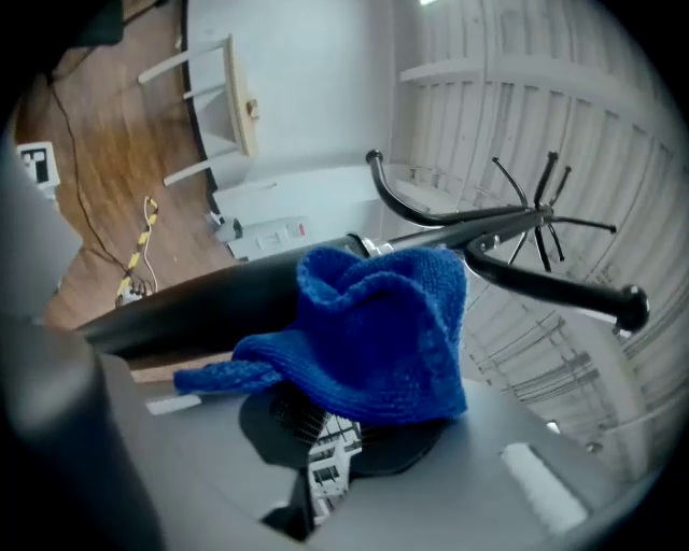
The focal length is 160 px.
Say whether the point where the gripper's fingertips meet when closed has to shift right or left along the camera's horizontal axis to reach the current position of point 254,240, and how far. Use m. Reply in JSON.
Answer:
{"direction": "left", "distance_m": 1.299}

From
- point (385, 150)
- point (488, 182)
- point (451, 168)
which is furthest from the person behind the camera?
point (385, 150)

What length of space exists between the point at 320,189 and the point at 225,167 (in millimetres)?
1308

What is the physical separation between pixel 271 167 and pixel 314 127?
768 mm

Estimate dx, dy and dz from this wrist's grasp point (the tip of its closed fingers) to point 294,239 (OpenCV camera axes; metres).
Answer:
(-0.800, -0.561, 2.310)

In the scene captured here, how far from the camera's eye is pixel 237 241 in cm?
199.9

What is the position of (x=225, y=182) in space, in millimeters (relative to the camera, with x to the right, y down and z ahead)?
(-1590, -1182, 1680)

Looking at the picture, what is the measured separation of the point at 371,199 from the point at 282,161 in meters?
1.44

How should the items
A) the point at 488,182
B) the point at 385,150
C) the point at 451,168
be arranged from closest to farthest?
the point at 488,182 < the point at 451,168 < the point at 385,150

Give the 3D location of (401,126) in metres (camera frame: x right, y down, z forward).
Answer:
(0.819, -2.208, 1.897)

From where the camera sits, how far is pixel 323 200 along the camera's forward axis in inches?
88.59

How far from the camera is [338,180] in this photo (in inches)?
83.44

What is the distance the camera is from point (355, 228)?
9.770 feet

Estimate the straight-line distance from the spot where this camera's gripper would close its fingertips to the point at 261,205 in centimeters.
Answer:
237.2

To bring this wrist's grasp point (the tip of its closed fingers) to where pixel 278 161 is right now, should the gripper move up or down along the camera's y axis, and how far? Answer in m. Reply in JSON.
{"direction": "up", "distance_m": 1.498}

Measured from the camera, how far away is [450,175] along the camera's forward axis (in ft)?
5.80

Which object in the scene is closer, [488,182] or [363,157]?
[488,182]

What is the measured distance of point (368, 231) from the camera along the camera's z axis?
10.258 ft

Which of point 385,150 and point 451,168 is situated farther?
point 385,150

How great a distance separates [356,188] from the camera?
2.28 m

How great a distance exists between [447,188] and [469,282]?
133.2 cm

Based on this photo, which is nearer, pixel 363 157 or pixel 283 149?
pixel 283 149

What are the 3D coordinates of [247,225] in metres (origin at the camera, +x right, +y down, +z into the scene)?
(-1.411, -0.665, 2.047)

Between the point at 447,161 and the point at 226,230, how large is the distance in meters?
2.98

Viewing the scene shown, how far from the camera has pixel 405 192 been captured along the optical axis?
2220mm

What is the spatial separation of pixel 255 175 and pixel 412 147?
2415mm

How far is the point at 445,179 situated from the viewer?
1862 mm
